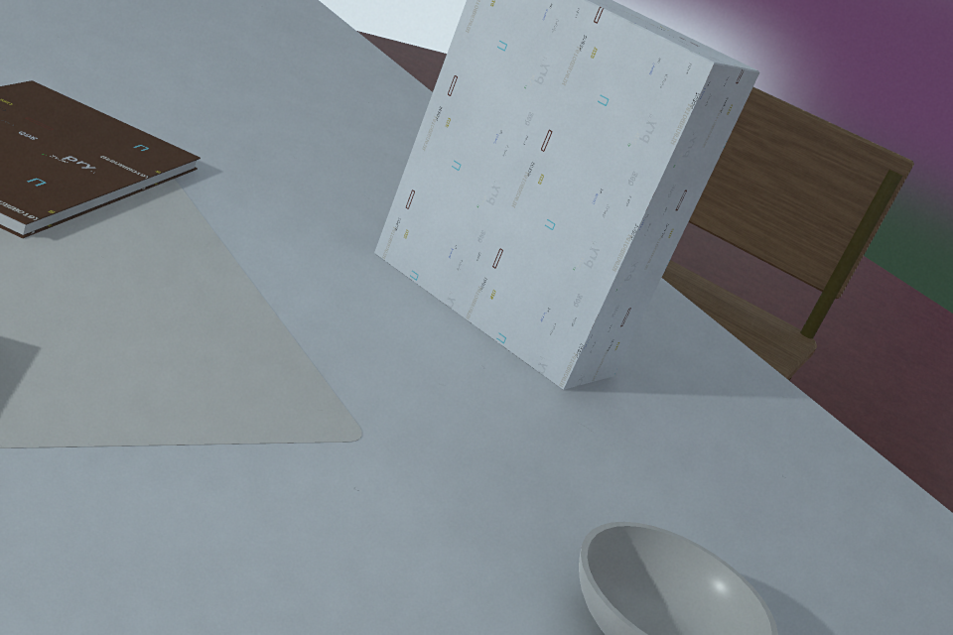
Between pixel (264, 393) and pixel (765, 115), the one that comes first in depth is pixel (264, 393).
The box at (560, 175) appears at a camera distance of 66 cm.
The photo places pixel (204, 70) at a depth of 99 cm.
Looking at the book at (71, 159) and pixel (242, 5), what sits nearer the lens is the book at (71, 159).
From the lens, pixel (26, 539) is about 40 cm away.
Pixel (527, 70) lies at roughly 67 cm from the camera.
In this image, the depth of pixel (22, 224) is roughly 59 cm.
